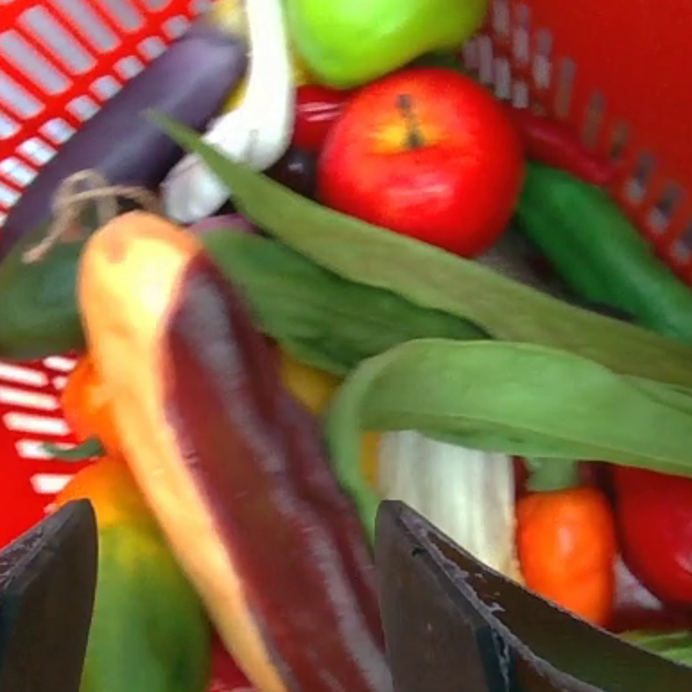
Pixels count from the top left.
width of the red apple at x=422, y=158: 7.4 centimeters
the eggplant at x=121, y=147 distance from lens: 34.6 centimeters
the red apple at x=422, y=158 z distance from camera: 28.1 centimeters
